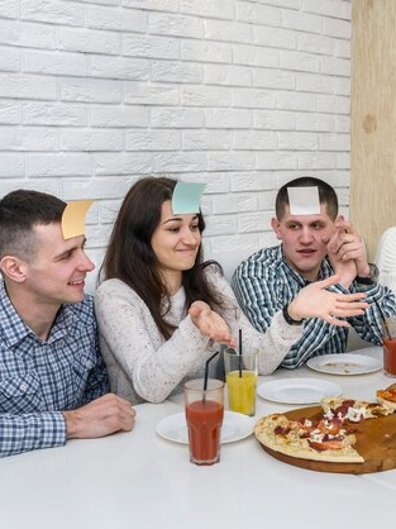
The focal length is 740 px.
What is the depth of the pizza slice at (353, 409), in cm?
160.9
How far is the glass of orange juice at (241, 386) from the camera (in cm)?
167.0
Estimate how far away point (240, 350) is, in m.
1.665
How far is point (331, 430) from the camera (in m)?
1.486
